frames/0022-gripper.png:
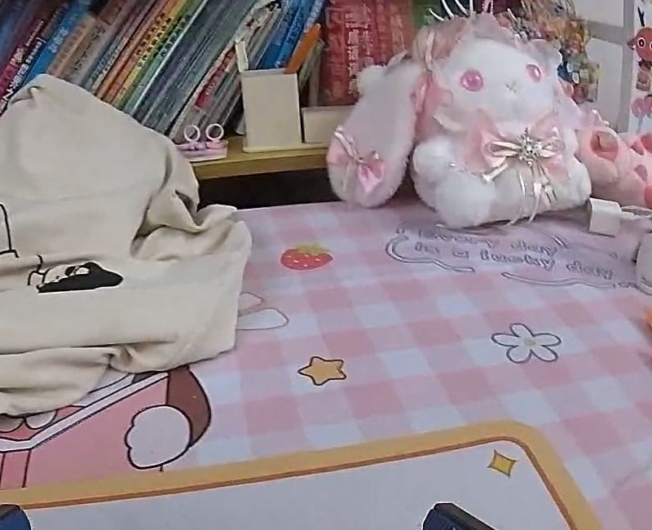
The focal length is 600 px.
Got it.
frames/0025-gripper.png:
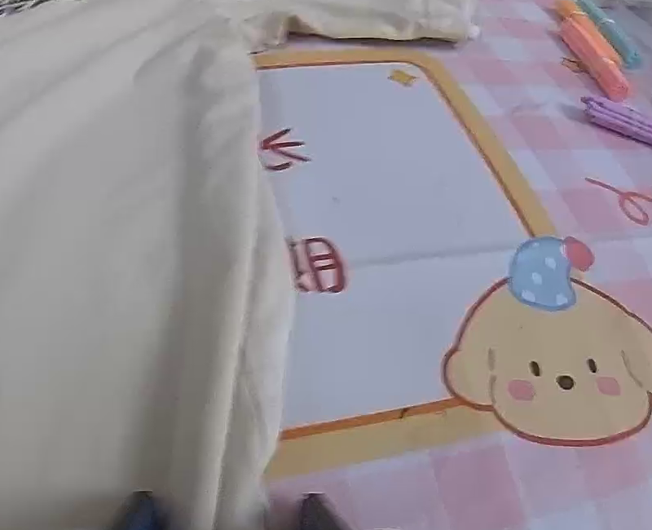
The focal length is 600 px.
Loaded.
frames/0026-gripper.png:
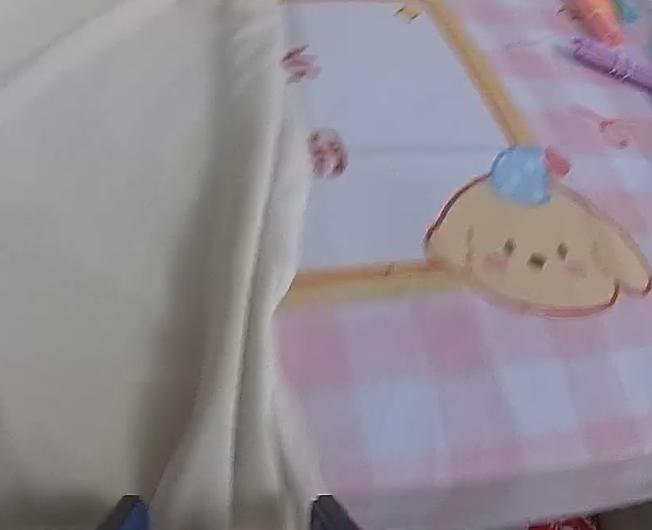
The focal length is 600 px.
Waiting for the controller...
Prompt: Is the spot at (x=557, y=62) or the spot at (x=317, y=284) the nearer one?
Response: Comparing the spot at (x=557, y=62) with the spot at (x=317, y=284), the nearer to the camera is the spot at (x=317, y=284).

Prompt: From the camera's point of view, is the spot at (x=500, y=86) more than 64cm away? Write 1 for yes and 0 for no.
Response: 0

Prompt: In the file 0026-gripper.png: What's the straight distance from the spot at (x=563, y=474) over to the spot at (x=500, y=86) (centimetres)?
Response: The spot at (x=563, y=474) and the spot at (x=500, y=86) sit about 19.5cm from each other.

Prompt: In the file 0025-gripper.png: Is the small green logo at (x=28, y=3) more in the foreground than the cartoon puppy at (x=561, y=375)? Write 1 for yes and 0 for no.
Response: 0

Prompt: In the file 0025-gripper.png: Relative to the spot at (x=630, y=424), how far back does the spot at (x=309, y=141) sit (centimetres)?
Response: The depth of the spot at (x=309, y=141) exceeds that of the spot at (x=630, y=424) by 6.6cm.

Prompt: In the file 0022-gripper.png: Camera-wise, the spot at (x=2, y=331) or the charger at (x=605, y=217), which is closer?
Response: Out of the spot at (x=2, y=331) and the charger at (x=605, y=217), closest to the camera is the spot at (x=2, y=331).

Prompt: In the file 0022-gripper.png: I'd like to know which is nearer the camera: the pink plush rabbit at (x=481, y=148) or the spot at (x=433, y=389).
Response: When the pink plush rabbit at (x=481, y=148) and the spot at (x=433, y=389) are compared by distance to the camera, the closer is the spot at (x=433, y=389).

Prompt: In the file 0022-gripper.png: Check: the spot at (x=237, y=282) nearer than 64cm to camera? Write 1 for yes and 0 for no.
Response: 1

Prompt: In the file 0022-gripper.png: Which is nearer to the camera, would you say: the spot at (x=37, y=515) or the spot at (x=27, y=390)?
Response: Between the spot at (x=37, y=515) and the spot at (x=27, y=390), the lens is nearest to the spot at (x=37, y=515).

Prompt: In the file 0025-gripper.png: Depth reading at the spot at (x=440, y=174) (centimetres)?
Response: The image puts the spot at (x=440, y=174) at a depth of 25.7cm.

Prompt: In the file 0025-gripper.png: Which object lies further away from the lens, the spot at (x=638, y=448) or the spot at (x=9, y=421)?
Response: Of the spot at (x=638, y=448) and the spot at (x=9, y=421), the one sitting further away is the spot at (x=638, y=448).

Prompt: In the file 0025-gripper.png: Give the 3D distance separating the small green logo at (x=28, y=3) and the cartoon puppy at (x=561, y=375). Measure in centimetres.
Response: Straight-line distance, the small green logo at (x=28, y=3) to the cartoon puppy at (x=561, y=375): 35.7cm.

